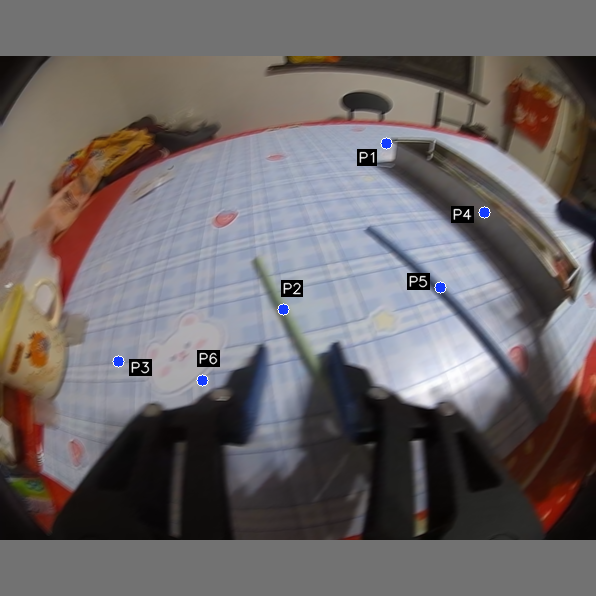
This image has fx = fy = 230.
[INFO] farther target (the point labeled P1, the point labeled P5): the point labeled P1
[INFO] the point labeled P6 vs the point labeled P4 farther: the point labeled P4
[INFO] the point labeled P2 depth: 150 mm
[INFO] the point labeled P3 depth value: 134 mm
